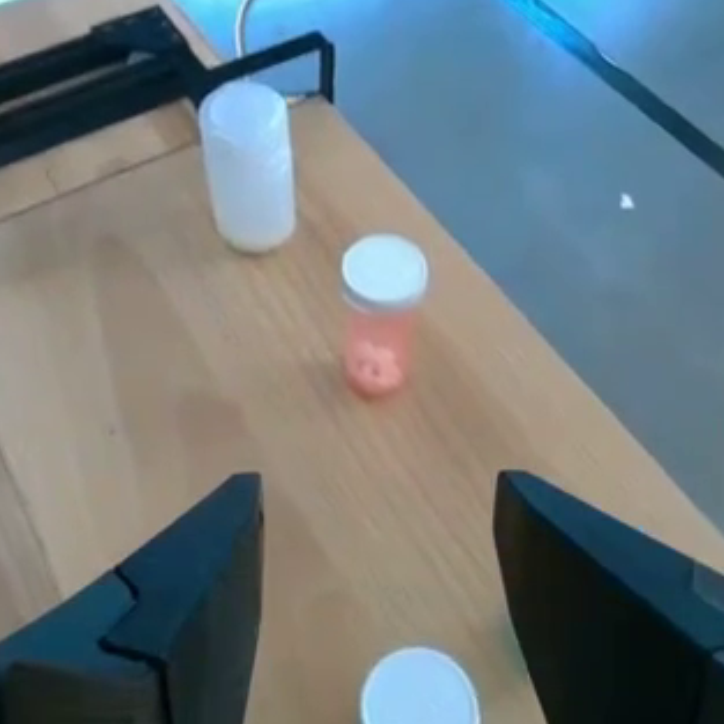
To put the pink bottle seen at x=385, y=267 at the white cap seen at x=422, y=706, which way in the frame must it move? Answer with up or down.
down

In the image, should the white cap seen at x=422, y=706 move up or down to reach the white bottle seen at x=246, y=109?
up

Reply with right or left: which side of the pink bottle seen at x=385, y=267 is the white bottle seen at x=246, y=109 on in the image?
left

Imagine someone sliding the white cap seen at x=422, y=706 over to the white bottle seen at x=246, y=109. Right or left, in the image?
left

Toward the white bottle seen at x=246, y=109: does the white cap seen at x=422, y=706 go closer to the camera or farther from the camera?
farther

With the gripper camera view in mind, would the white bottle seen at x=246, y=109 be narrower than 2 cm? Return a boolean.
False

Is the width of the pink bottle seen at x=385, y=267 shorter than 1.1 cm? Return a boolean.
False

